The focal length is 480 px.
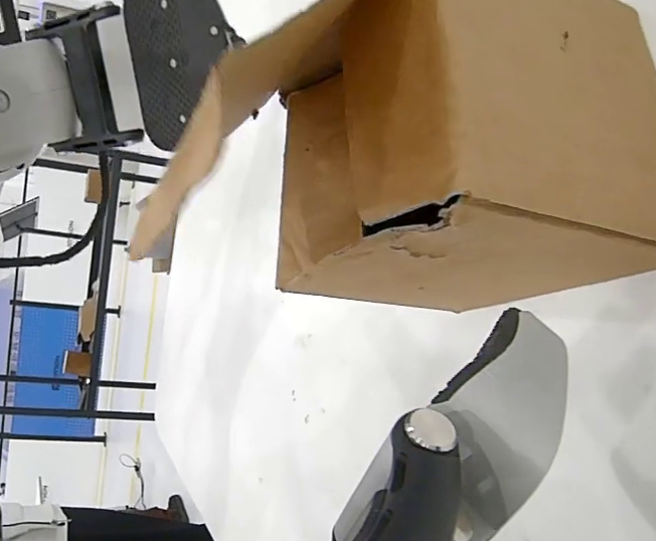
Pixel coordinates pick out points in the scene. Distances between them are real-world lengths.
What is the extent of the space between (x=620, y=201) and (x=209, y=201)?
450mm

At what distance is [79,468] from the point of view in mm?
3398

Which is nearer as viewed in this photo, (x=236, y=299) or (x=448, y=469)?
(x=448, y=469)

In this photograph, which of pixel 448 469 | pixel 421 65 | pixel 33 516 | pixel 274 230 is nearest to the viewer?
pixel 448 469

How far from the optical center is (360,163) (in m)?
0.136

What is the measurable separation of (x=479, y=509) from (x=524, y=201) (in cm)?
6.4

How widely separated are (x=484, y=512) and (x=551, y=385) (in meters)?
0.026

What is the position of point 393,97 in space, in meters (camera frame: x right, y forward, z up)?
(0.014, 0.128, 0.042)

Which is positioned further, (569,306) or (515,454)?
(569,306)

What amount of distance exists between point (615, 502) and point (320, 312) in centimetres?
18.0

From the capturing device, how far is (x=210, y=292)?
49.4cm

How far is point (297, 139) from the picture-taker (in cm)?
16.1

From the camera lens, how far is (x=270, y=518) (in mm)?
321

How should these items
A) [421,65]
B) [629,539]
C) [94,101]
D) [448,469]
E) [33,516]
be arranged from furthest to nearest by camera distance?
[33,516] → [94,101] → [629,539] → [421,65] → [448,469]

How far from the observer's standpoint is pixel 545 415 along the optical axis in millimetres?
94

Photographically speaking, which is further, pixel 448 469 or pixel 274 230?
pixel 274 230

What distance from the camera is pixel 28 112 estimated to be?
16.6cm

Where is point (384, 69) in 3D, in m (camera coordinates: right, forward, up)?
(0.013, 0.132, 0.051)

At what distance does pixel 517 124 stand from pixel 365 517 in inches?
3.57

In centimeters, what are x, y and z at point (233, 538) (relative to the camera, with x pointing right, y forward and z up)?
(-7.3, 35.9, -20.8)

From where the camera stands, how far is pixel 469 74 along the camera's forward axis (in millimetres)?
118

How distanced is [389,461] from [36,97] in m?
0.177

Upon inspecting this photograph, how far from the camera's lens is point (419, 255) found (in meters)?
0.140
